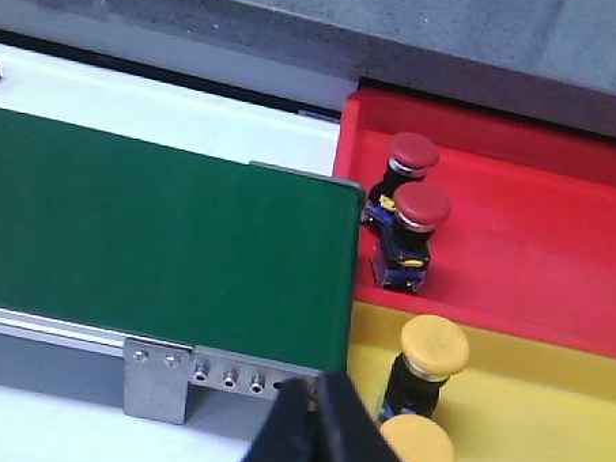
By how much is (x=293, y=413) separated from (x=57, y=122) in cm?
37.8

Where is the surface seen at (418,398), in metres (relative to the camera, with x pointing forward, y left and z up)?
(0.362, -0.060, -0.091)

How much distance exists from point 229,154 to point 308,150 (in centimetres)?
7.0

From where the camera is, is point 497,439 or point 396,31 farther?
point 396,31

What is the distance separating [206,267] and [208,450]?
0.332 ft

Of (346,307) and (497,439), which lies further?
(497,439)

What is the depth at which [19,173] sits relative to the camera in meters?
0.391

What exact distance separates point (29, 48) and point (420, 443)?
499 millimetres

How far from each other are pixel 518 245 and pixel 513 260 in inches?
0.76

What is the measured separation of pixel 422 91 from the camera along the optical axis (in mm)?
591

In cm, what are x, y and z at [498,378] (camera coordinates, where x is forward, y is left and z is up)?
(43.4, -12.4, -9.6)

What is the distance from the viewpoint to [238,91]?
2.012 feet

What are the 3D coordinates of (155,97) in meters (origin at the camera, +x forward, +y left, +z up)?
(0.593, 0.134, 0.117)

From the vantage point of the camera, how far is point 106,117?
0.561 m

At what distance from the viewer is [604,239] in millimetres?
561

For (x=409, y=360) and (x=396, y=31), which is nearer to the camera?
(x=409, y=360)

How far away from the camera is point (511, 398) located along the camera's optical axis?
0.425 metres

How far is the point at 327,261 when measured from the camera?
1.273 feet

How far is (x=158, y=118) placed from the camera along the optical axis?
1.881ft

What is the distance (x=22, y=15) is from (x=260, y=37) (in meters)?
0.208

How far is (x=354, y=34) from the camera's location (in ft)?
1.795

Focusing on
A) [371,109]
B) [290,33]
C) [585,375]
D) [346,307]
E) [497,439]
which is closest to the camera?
[346,307]

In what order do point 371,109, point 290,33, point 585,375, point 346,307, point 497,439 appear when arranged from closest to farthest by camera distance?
1. point 346,307
2. point 497,439
3. point 585,375
4. point 290,33
5. point 371,109
